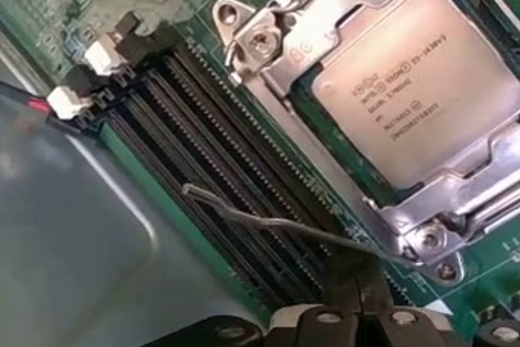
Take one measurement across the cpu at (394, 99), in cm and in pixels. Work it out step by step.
True span ~ 4.2 cm
Edges: (349, 137), (479, 31)
Span in pixels = sqrt((479 - 349)**2 + (137 - 31)**2) = 168 px
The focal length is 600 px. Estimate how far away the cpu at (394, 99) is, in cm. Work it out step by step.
Distance from the camera = focal length * true span / span in pixels = 600 * 4.2 / 168 = 15.0 cm
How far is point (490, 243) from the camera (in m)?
0.166
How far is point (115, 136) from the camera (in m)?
0.189
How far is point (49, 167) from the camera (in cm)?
17.6
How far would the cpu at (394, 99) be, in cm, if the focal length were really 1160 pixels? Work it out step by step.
Distance from the camera = focal length * true span / span in pixels = 1160 * 4.2 / 168 = 29.0 cm
